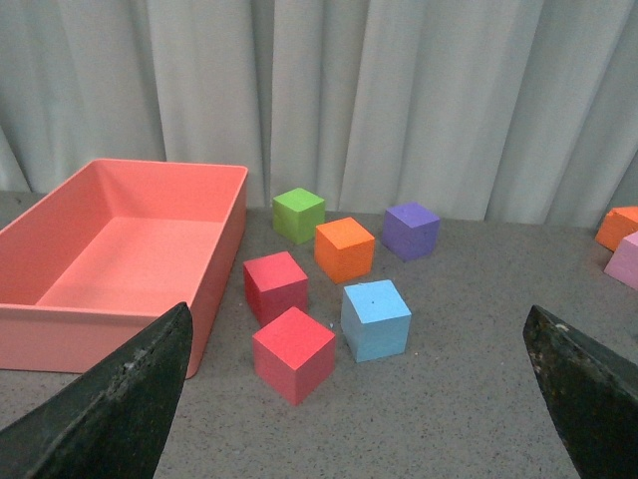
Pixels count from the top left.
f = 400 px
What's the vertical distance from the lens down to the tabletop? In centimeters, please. It's 34.7cm up.
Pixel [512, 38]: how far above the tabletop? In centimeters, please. It's 30.0cm up.
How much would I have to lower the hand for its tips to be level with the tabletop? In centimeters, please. The drop is 27.6cm.
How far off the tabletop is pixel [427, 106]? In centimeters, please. It's 19.5cm up.
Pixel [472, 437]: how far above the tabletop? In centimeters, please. Its height is 0.0cm.
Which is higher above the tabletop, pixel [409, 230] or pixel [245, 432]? Pixel [409, 230] is higher.
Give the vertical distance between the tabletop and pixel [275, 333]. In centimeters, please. Its height is 5.8cm.
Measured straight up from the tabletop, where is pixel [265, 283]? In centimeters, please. It's 5.9cm up.
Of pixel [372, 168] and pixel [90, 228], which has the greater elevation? Pixel [372, 168] is higher.
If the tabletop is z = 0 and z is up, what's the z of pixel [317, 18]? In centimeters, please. It's 30.8cm up.
